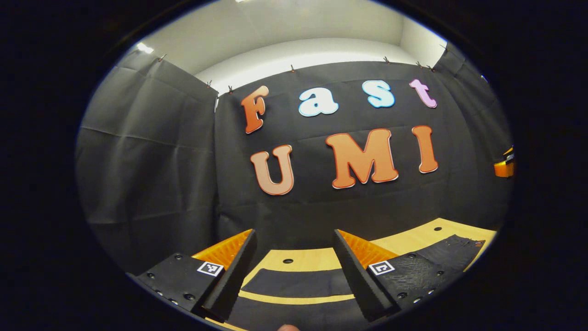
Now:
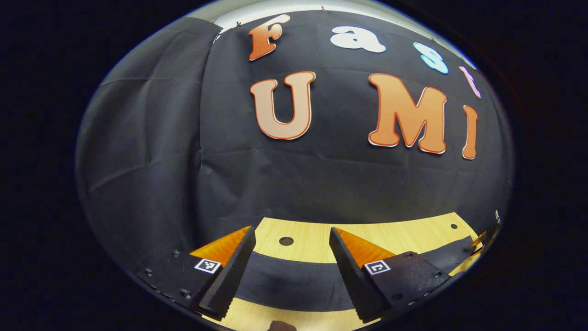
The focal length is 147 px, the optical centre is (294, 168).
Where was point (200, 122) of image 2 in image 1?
[215, 183]
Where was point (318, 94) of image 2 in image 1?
[295, 161]
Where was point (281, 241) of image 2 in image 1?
[284, 261]
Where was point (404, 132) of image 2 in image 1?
[357, 174]
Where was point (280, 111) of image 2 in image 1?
[273, 174]
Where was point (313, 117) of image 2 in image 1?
[295, 178]
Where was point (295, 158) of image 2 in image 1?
[287, 206]
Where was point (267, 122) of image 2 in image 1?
[265, 184]
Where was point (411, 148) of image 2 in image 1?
[367, 183]
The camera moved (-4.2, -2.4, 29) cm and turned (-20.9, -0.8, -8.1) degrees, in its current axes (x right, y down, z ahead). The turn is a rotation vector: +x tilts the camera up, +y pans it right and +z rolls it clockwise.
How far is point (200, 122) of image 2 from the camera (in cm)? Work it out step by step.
Same point in image 1: (215, 183)
Lens distortion: too large to triangulate
Depth by eye ~ 61.0 cm
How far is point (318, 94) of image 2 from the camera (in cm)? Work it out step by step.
Same point in image 1: (295, 161)
Lens distortion: too large to triangulate
Depth by eye ~ 49.0 cm
